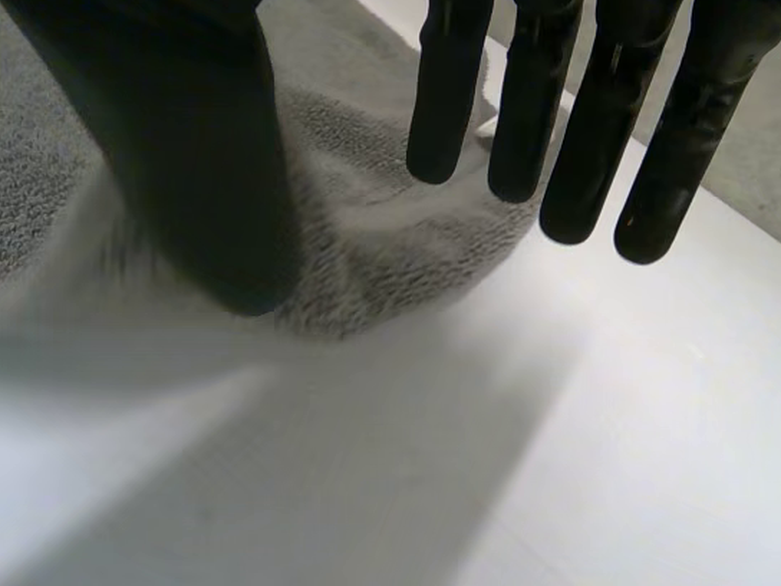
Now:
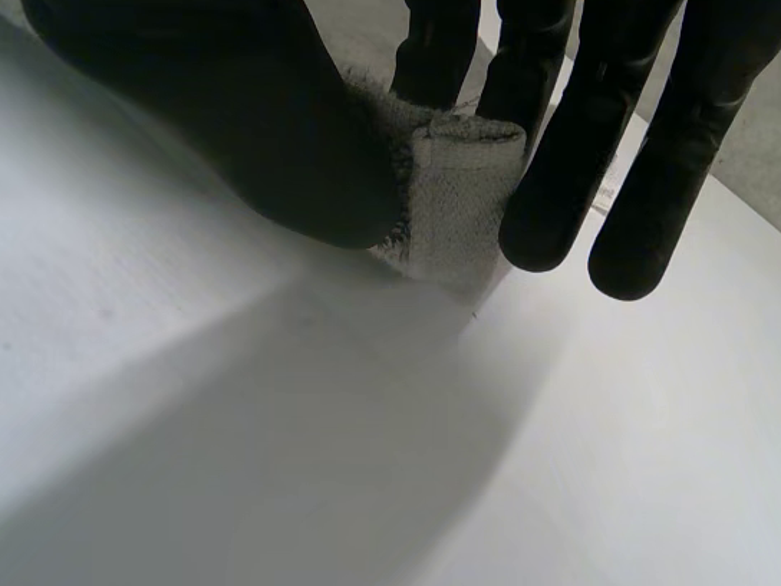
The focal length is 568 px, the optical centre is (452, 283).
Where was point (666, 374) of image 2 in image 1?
[767, 476]
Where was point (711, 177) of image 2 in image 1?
[753, 225]
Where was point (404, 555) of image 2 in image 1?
out of view
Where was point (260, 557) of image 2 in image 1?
out of view
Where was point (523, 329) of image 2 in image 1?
[621, 448]
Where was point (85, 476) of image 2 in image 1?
out of view
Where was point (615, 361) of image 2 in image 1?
[715, 470]
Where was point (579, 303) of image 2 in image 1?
[667, 404]
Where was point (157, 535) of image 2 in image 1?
out of view
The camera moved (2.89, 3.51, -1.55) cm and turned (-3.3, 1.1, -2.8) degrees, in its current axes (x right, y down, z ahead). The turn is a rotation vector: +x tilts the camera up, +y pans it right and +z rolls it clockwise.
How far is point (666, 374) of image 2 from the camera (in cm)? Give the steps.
In image 1: (767, 476)
Lens distortion: small
Corrected for the turn = (767, 476) rotated by (3.3, -1.1, 2.8) degrees = (739, 453)
Shift in y = 453 - 374 = 79 px
Pixels from centre = 453 - 283 = 170 px
Depth = (focal length * move down - pixels from centre * move ahead) / shift = (568 * 3.51 - 170 * (-1.55)) / 79 = (1993.68 - (-263.5)) / 79 = 2257.18 / 79 = 28.6 cm
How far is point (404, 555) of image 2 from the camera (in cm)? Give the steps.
In image 1: out of view, so can't triangulate
Estimated depth ~ 15.0 cm
